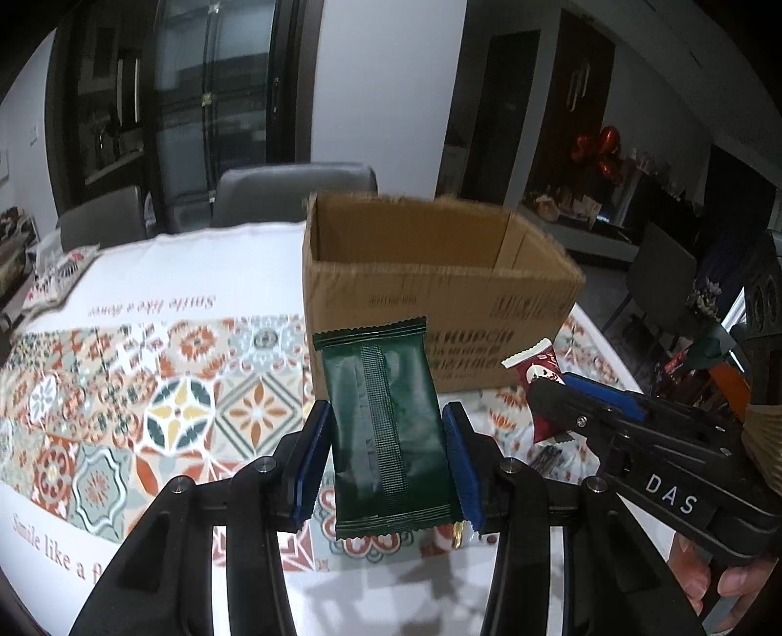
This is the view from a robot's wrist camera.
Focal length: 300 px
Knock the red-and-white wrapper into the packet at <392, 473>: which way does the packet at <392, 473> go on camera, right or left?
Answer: Left.
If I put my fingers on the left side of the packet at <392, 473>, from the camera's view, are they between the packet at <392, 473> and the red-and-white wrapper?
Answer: No.
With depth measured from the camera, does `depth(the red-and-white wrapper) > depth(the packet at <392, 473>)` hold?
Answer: Yes.
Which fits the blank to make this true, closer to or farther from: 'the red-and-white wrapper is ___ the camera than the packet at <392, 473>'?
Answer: Farther from.
